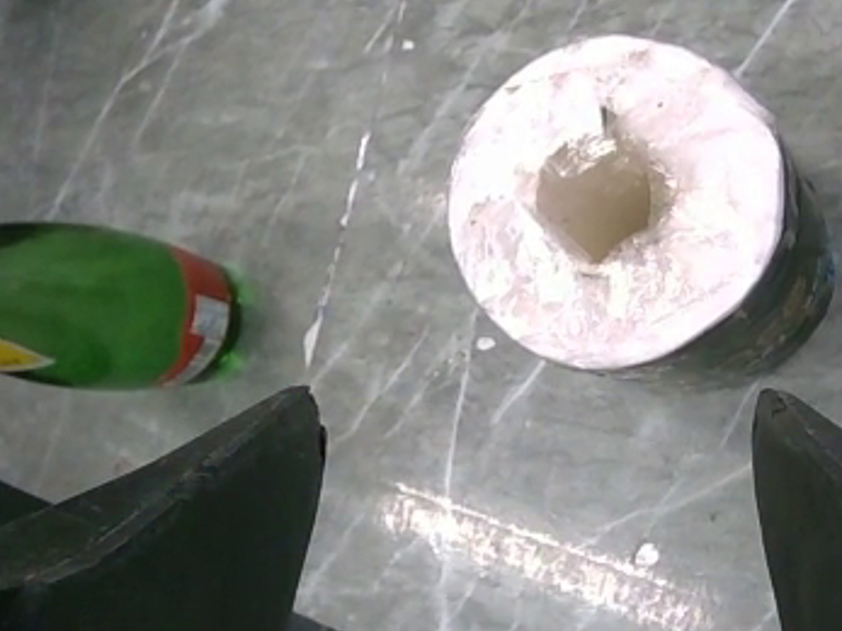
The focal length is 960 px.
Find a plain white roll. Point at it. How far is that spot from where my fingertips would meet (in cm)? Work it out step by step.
Where the fingertips would meet: at (532, 414), depth ≈ 14.9 cm
Plain white roll: at (627, 311), depth ≈ 26.0 cm
Forward = object depth - fingertip depth = 26.0 - 14.9 = 11.1 cm
Right of the fingertips ≈ 2.2 cm
Down from the fingertips ≈ -1.4 cm
Total distance = √(forward² + right² + down²) = √(11.1² + 2.2² + (-1.4)²) = 11.4 cm
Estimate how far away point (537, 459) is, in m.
0.379
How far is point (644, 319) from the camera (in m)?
0.259
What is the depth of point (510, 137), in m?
0.284
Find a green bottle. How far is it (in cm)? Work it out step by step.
Location: (81, 307)
Edges: (4, 371), (6, 225)
Size in the image = √((6 - 4)² + (371 - 225)²) = 146 px
Actual size ≈ 5.4 cm
Distance = focal length · actual size / size in the image = 960 · 5.4 / 146 = 35.5 cm
